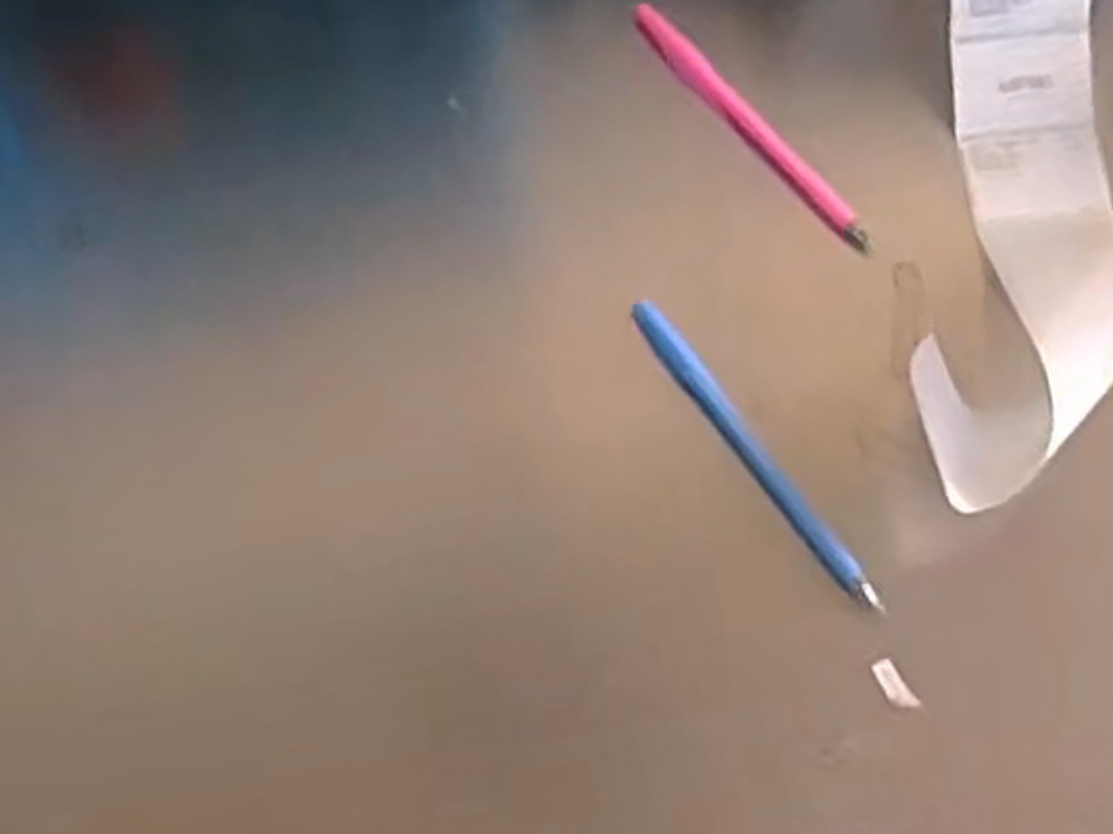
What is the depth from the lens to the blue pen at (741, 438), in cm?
56.7
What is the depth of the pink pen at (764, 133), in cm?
64.4
